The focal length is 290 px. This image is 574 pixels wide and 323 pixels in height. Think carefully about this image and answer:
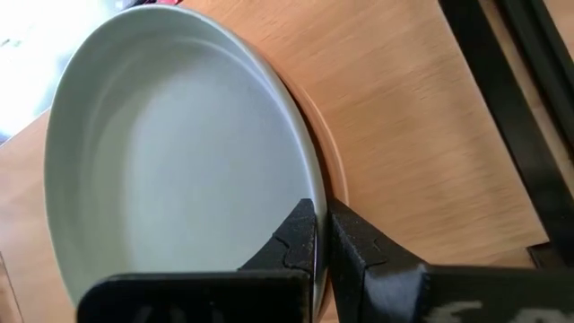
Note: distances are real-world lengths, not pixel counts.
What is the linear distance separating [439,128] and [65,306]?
31.8 cm

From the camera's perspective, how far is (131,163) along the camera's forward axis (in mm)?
178

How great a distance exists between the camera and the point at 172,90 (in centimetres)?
15.6

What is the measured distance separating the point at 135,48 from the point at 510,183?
0.644 ft

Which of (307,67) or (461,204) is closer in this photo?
(461,204)

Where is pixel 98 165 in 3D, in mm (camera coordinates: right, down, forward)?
(-124, 2, 184)

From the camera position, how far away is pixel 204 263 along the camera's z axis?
0.15 metres

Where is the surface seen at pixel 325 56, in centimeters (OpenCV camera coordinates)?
(1.8, -5.7, 15.7)

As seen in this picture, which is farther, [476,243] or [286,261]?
[476,243]

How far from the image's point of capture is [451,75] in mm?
136

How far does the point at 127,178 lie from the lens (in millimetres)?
180

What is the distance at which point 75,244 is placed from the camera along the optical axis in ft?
0.58

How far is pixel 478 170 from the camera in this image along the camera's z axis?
0.14 meters

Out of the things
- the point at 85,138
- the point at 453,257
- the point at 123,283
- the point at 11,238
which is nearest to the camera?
the point at 123,283

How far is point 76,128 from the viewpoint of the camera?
0.18 m

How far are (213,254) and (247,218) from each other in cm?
3.1

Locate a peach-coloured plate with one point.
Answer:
[331, 170]

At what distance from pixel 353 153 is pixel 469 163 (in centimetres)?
5.5
